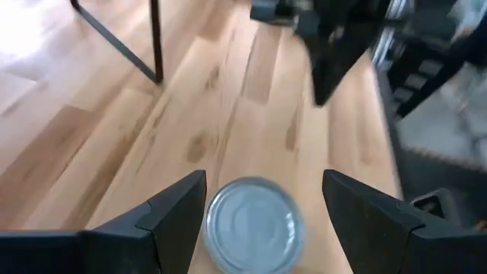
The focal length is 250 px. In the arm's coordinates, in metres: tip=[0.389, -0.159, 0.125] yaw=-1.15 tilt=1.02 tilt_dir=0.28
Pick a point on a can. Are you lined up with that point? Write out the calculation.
Can: at (255, 224)
Going straight down, the gripper lands at: (228, 245)
Offset right in the image: about 0.022 m
Offset up in the image: about 0.018 m
Image right, in the arm's axes = (cos(yaw), sin(yaw)) = (cos(-1.15), sin(-1.15)) = (0.408, -0.913)
Image up, in the arm's axes = (-sin(yaw), cos(yaw)) = (0.913, 0.408)
Move = offset right * image right + offset up * image up = 0.022 * (0.408, -0.913) + 0.018 * (0.913, 0.408) = (0.025, -0.013) m
New position = tip + move = (0.389, -0.159) + (0.025, -0.013) = (0.414, -0.172) m
Distance to move = sqrt(0.025^2 + (-0.013)^2) = 0.028 m
Lined up (within 0.02 m)? 0.028 >= 0.02, so no
